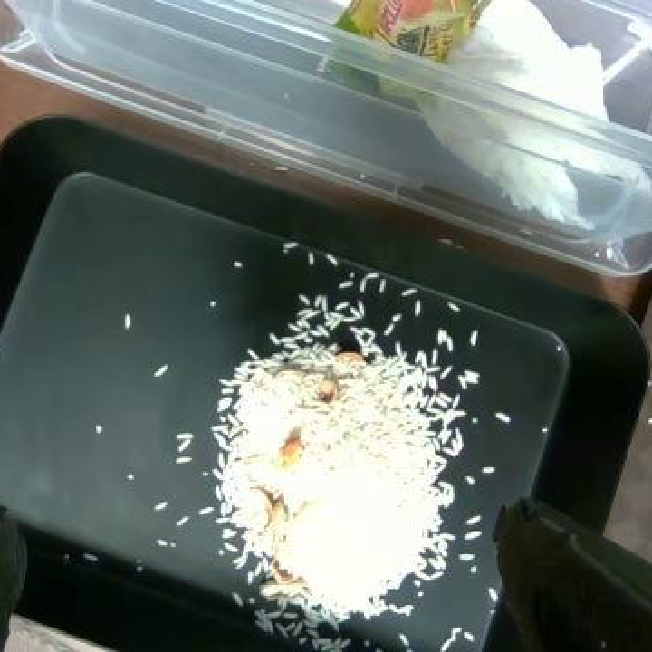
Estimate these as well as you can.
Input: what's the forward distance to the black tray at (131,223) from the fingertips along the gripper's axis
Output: roughly 19.0 cm
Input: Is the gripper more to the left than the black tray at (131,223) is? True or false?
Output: false
